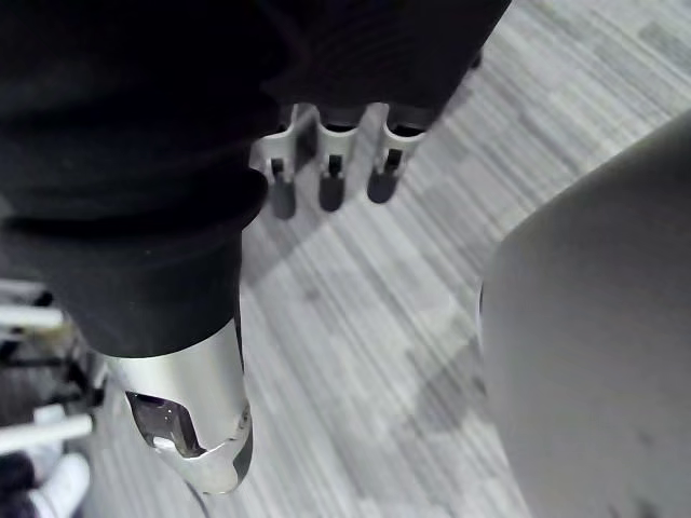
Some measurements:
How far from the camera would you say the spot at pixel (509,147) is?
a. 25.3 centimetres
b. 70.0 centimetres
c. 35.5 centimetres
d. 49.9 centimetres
d.
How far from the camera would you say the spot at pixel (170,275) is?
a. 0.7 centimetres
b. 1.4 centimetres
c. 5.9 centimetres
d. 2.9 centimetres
c.
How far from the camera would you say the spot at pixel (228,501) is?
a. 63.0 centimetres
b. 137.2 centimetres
a.
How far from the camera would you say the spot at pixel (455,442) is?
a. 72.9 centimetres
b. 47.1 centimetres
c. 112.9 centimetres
b.
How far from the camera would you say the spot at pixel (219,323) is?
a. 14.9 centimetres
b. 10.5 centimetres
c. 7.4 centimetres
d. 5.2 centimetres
c.
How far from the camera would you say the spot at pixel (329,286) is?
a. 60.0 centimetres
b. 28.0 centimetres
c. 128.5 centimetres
a.
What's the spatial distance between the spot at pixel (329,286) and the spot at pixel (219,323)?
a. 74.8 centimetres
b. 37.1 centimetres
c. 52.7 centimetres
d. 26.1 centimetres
c.
